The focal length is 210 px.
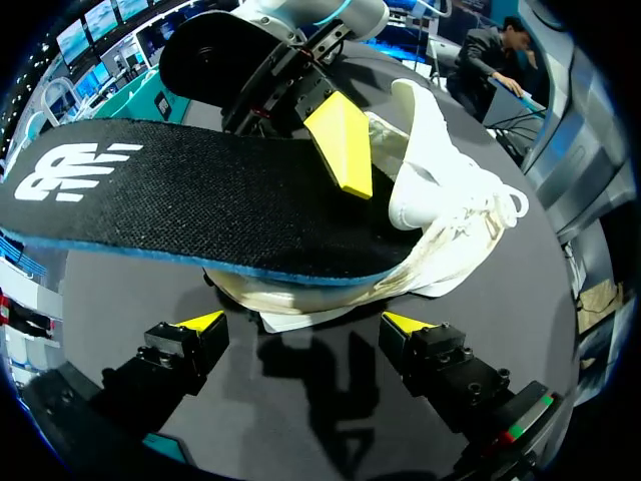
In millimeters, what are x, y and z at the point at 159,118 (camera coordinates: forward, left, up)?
(254, 273, 214)

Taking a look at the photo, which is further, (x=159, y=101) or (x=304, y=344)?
(x=159, y=101)

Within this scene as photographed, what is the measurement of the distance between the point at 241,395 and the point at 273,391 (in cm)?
3.2

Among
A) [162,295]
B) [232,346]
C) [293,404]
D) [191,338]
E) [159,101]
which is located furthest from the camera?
[159,101]

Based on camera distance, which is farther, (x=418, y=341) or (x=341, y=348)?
(x=341, y=348)

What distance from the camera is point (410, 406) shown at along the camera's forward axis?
0.433 ft

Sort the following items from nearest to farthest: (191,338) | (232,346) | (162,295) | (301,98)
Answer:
(191,338) → (301,98) → (232,346) → (162,295)

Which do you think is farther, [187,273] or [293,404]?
[187,273]

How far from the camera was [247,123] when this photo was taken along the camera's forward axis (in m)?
0.118

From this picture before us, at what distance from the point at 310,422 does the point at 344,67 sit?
64.1cm

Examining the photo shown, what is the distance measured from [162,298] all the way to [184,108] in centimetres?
43.3

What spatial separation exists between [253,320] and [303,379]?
7.0cm

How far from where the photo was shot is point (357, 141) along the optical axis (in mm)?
76

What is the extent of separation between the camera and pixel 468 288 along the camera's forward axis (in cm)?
17.1

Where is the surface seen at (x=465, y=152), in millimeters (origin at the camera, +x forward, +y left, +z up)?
(247, -235, 135)

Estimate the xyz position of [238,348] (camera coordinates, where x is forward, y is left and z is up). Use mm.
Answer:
(167, 69, -99)

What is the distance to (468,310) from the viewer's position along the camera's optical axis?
0.533 feet

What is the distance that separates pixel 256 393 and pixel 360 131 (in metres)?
0.207

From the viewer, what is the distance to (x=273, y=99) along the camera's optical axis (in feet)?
0.344

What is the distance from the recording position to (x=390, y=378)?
14.7cm

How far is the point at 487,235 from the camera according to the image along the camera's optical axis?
0.441ft

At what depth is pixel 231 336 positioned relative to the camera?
17.2 centimetres

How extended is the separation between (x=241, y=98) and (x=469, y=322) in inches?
10.69
